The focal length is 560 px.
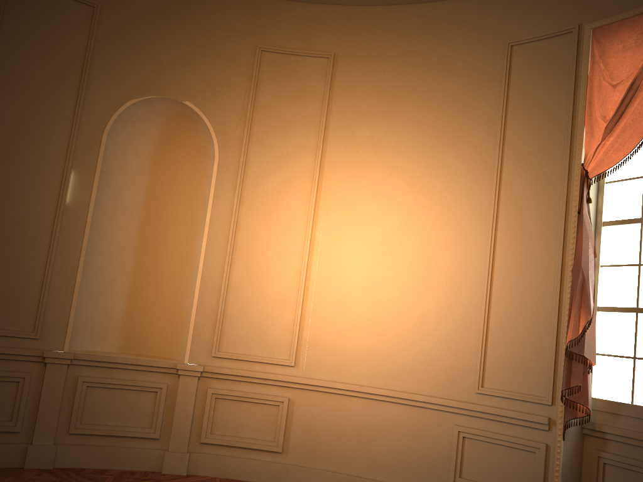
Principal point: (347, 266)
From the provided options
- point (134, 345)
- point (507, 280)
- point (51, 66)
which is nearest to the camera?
point (507, 280)

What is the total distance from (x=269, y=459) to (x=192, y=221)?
2217 millimetres

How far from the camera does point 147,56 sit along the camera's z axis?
4826 millimetres

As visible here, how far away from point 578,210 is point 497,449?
1.80 metres

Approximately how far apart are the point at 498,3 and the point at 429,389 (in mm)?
3222

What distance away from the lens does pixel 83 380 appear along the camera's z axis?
4441mm

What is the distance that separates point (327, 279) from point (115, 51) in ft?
8.68

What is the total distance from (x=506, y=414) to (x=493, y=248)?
4.06ft

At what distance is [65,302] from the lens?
14.6ft

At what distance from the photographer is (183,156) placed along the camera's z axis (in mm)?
5245

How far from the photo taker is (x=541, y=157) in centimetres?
420

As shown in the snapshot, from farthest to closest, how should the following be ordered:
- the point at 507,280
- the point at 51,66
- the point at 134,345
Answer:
the point at 134,345 > the point at 51,66 > the point at 507,280

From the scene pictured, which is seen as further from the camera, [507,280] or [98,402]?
[98,402]

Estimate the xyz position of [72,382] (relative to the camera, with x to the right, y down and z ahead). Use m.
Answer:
(-2.19, 0.92, 4.44)

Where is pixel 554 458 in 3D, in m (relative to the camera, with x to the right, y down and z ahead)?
(1.40, 1.30, 3.76)

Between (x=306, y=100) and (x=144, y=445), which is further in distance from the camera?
(x=306, y=100)

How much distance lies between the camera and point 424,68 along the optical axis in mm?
4832

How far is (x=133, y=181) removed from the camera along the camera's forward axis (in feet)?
16.7

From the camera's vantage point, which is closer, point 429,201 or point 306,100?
point 429,201

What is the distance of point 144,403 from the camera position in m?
4.60

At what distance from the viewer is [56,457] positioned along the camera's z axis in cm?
433

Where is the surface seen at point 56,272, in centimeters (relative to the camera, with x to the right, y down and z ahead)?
(-232, 4, 443)

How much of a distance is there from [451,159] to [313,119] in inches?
51.5
